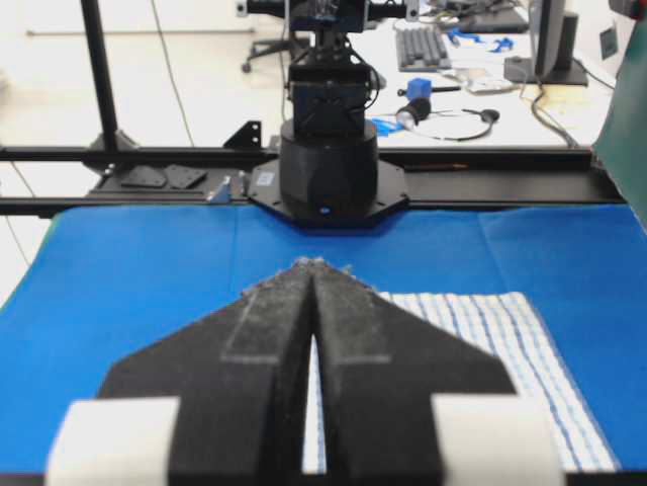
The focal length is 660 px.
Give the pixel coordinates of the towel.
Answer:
(506, 339)

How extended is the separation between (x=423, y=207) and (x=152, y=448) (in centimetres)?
78.8

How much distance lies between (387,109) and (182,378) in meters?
1.25

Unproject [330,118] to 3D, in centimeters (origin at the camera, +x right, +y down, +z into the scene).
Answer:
(1.2, -15.1, 74.6)

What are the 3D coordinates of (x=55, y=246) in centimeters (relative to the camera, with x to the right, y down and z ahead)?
(-29.9, -0.7, 74.2)

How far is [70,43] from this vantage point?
3.38 meters

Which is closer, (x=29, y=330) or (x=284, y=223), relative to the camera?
(x=29, y=330)

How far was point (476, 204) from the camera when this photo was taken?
84.7 centimetres

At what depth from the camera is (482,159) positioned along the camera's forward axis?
0.95 m

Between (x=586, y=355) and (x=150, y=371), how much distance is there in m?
0.58

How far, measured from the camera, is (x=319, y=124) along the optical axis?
2.466ft

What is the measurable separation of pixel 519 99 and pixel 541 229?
651 millimetres

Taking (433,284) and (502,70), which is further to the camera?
(502,70)

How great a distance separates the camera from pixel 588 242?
2.526 ft

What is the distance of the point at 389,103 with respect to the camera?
132.3 cm

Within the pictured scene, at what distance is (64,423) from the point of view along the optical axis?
77mm

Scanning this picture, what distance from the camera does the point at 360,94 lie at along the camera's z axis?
721mm

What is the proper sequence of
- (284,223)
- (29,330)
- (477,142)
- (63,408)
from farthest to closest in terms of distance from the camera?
1. (477,142)
2. (284,223)
3. (29,330)
4. (63,408)
